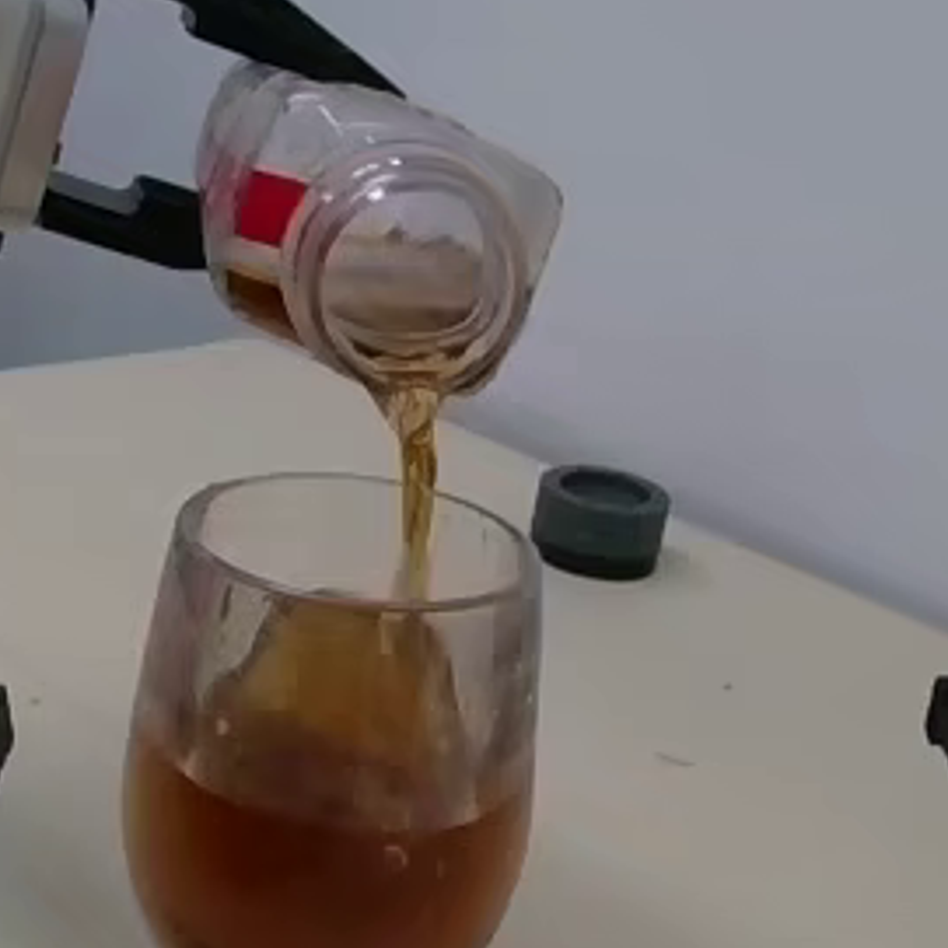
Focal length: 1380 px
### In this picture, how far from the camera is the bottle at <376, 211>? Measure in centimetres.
The bottle at <376, 211> sits about 21.0 cm away.

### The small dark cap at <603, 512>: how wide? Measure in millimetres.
Maybe 59 mm.

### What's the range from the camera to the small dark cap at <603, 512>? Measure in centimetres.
Roughly 61.9 cm.

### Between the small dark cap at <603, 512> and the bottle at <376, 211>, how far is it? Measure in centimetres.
I get 42.5 cm.

